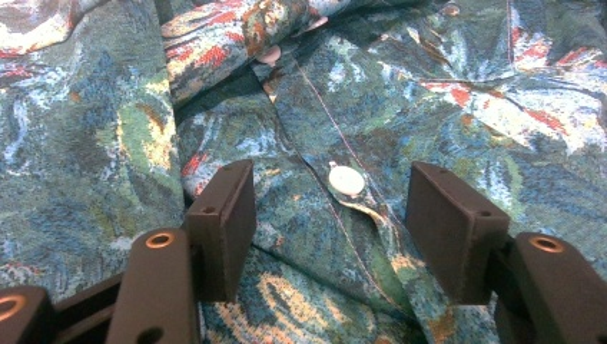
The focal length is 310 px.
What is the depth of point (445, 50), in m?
0.16
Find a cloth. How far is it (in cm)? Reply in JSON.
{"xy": [458, 85], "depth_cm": 14.7}
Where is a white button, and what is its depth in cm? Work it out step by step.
Position in the image: (347, 179)
Edges: (330, 172), (363, 189)
Size in pixels = √((363 - 330)² + (189 - 172)²) = 37 px
Real size ≈ 1.2 cm
Distance from the camera = focal length · real size / size in pixels = 310 · 1.2 / 37 = 10.1 cm
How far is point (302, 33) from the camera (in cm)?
15.5
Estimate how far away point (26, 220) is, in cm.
8.6
